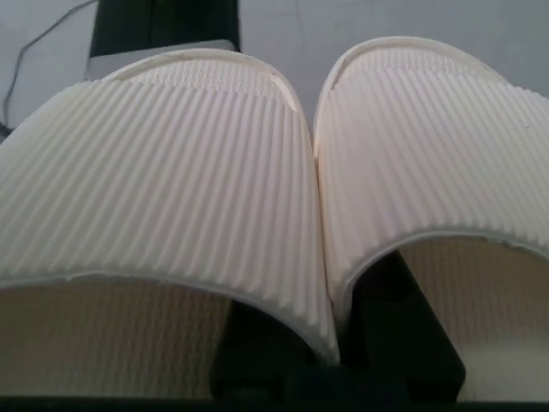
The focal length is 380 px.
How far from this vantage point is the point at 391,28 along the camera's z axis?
860 mm

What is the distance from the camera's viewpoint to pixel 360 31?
85.7 centimetres

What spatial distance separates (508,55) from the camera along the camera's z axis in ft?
2.57

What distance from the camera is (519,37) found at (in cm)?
79.3
